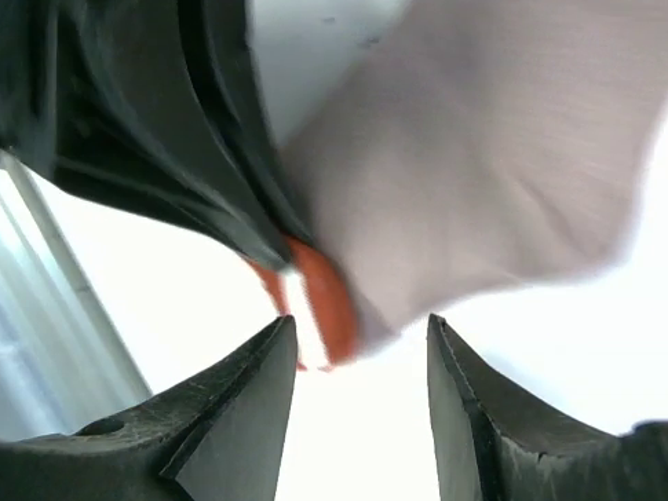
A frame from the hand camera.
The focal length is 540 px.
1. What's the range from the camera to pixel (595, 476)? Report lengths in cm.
3.9
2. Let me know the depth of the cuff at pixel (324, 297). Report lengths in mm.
192
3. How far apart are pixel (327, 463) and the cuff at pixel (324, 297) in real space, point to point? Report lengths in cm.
9.4
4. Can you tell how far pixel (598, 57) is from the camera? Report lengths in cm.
15.0
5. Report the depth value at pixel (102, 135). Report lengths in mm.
154
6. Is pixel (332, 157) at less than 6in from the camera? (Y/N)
N.
